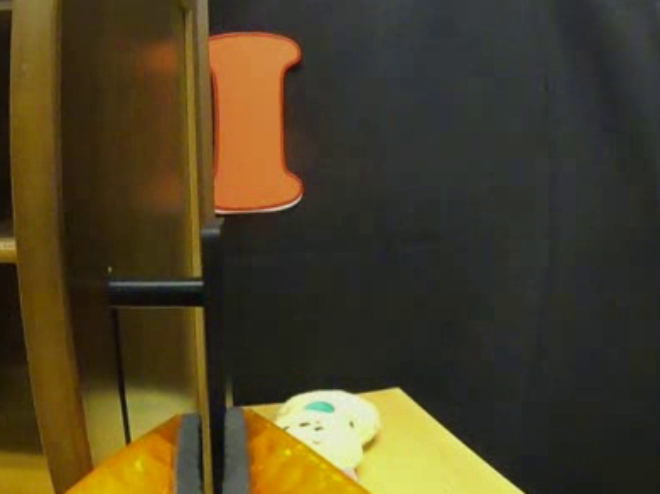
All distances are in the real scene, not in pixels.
what is distance between the point at (571,321) and the point at (357,263) Answer: 44.0 centimetres
what is distance of the point at (255,73) to the camera Answer: 81.9 centimetres
Estimate depth: the point at (525,403). Answer: 102.9 centimetres
Depth-wise, the point at (338,415) or the point at (552,218): which comes first? Answer: the point at (338,415)
Camera distance of the point at (571,321)? Answer: 95.4 centimetres
From the camera, how far is the point at (357,263)? Answer: 91.2 centimetres
i need the depth for the point at (399,216) Answer: 92.8 centimetres
